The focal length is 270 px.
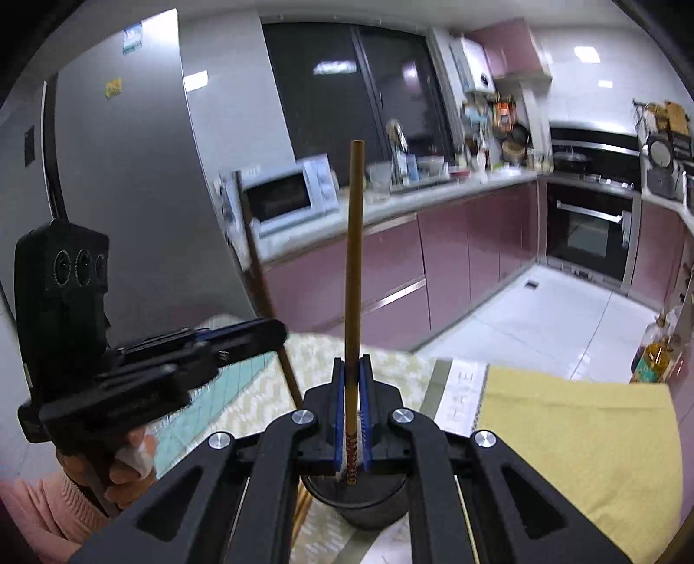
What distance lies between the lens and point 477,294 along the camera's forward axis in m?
1.524

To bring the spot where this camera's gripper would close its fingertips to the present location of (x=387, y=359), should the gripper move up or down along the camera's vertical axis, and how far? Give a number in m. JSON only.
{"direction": "down", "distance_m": 0.050}

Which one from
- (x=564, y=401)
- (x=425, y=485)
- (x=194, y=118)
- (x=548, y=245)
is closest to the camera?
(x=425, y=485)

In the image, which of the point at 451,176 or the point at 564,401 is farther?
the point at 451,176

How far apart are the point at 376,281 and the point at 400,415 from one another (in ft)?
3.401

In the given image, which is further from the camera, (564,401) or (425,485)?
(564,401)

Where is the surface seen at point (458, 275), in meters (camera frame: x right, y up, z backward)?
(0.601, 0.134, -1.365)

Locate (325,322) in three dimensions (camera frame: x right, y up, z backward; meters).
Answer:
(-0.090, -0.086, -1.046)

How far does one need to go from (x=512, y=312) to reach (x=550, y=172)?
4.309 feet

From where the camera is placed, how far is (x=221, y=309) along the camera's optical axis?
2.478 ft

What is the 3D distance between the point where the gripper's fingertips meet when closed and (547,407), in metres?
0.277

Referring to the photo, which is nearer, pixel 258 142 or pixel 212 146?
pixel 212 146

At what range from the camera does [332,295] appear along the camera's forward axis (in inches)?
40.22

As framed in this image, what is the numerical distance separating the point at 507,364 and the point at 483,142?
1785 millimetres

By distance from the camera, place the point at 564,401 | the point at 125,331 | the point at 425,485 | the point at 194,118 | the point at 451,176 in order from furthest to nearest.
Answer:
the point at 451,176, the point at 194,118, the point at 125,331, the point at 564,401, the point at 425,485

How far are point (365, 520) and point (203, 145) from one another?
58.46 inches

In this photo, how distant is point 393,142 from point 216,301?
129.9 centimetres

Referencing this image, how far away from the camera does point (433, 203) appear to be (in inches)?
43.84

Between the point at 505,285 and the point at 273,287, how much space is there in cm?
159.6

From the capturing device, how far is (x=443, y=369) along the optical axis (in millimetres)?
335

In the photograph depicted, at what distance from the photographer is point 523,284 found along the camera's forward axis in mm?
1684

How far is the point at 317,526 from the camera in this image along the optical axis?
0.641 ft

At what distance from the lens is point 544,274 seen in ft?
5.606

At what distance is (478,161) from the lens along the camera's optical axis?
1.767m

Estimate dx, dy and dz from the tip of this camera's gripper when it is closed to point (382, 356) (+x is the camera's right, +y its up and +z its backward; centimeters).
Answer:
(5.0, -4.6, -25.5)

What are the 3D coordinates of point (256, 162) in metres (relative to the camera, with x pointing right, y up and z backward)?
(-0.476, 0.716, -1.196)

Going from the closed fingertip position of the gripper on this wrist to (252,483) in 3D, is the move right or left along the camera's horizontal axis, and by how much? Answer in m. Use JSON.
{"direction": "left", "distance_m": 0.023}
